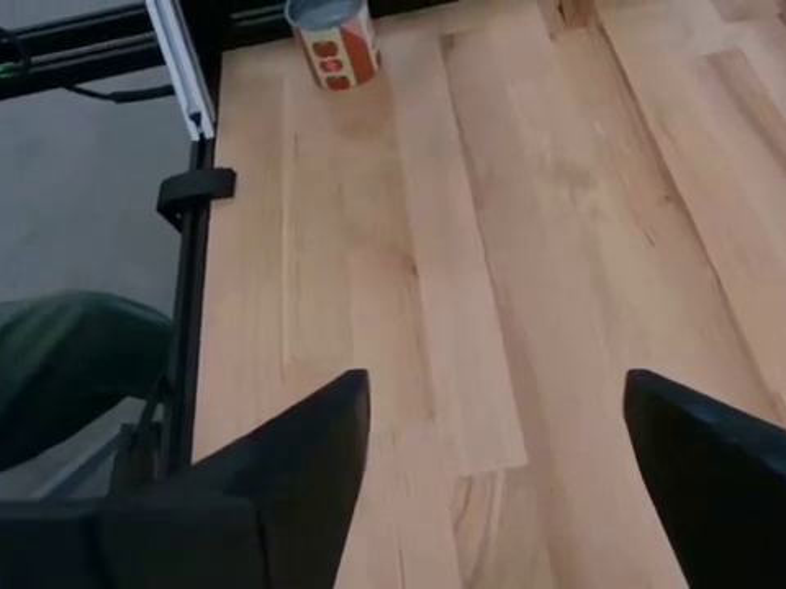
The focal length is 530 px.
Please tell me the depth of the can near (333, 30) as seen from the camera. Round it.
The camera is 16 inches from the can near (333, 30).
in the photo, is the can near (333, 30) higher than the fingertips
Yes.
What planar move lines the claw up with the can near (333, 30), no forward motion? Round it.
Roughly 4 inches to the left and 4 inches up.
